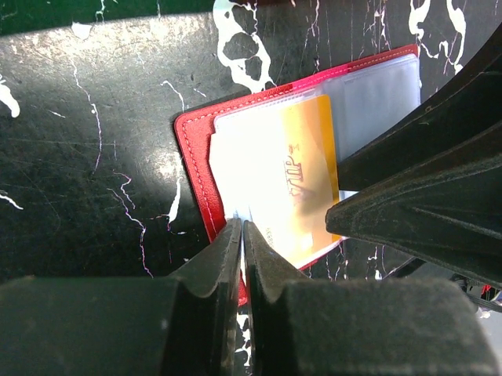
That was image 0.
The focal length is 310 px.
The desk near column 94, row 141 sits 11.3 centimeters from the camera.
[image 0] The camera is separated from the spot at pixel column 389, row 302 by 3.2 centimeters.
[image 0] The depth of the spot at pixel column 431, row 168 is 11.3 centimeters.
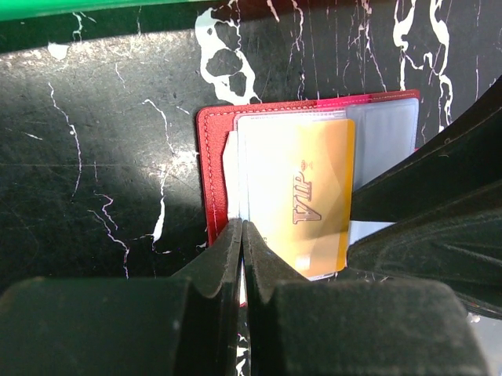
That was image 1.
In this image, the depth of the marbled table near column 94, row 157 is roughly 11.3 centimeters.
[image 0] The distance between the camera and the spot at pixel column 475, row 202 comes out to 11.3 centimeters.
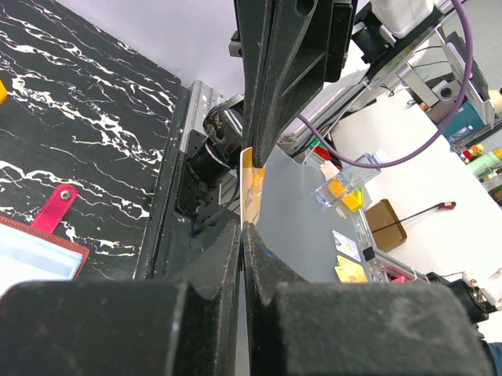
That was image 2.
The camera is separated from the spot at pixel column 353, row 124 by 305.9 centimeters.
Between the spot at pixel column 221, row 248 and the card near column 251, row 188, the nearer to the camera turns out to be the spot at pixel column 221, row 248.
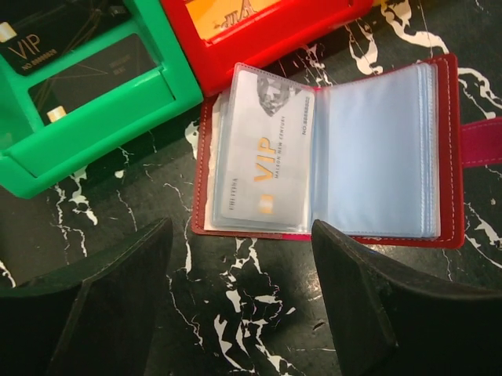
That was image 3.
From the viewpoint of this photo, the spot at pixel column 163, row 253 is 13.4 centimeters away.
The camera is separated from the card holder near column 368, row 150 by 18.0 centimeters.
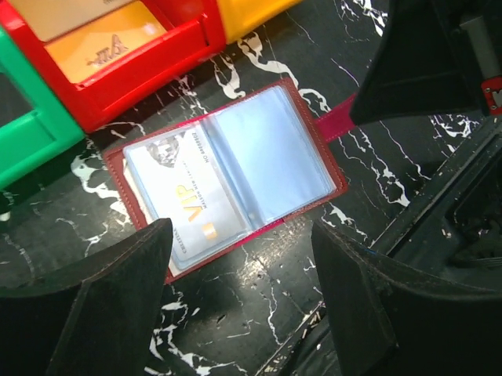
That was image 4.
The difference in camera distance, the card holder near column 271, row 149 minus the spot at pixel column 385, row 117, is 4.3 centimeters.
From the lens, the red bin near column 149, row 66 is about 20.1 centimeters away.
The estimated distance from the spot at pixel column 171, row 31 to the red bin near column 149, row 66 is 2.8 centimeters.
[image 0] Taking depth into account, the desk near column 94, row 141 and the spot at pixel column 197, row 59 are 5.2 centimeters apart.
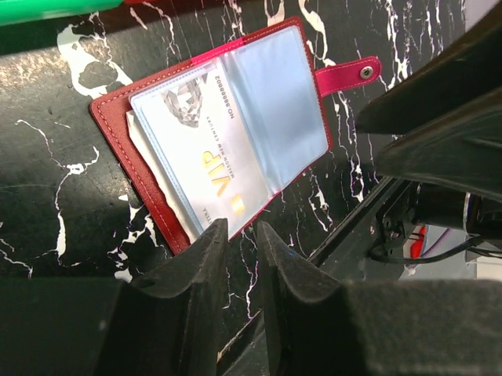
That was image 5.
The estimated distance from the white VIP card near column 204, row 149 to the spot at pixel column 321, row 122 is 11.2 centimeters.
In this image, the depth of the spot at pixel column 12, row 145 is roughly 12.0 centimeters.
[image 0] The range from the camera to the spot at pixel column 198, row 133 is 13.1 centimeters.
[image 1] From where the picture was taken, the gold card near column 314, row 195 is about 15.7 centimeters away.
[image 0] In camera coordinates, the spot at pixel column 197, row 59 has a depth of 12.5 centimeters.
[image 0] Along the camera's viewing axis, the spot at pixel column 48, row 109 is 10.4 centimeters out.
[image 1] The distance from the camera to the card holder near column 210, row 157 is 13.6 centimeters.
